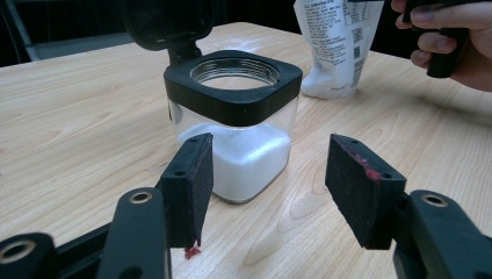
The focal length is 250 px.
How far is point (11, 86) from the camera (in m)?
0.32
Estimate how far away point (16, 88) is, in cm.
31.4
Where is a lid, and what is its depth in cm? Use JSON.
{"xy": [238, 107], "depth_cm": 12.9}
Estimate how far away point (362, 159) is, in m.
0.08
